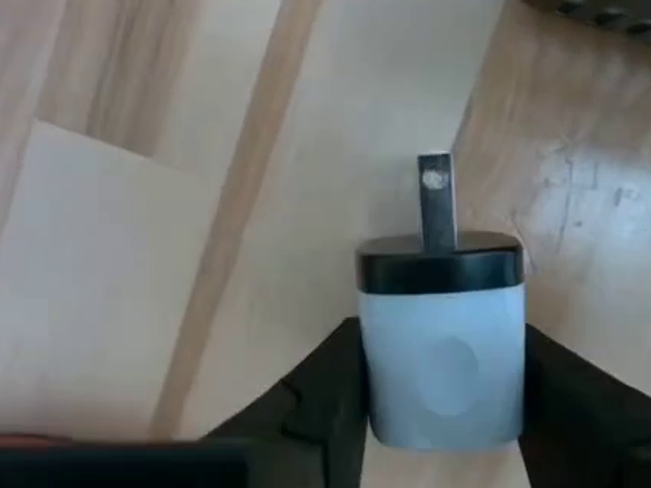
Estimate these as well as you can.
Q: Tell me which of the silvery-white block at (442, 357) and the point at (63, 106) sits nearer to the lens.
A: silvery-white block at (442, 357)
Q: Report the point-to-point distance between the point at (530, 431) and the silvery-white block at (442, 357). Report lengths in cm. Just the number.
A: 2.3
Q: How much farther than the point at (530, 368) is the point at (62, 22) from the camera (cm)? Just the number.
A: 3.3
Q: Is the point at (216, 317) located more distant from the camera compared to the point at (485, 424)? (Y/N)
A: Y
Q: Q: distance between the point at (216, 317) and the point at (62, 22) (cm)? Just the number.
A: 7.1
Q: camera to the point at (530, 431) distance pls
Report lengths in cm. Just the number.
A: 8.4
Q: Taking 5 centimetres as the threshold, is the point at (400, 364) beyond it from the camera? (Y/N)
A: Y
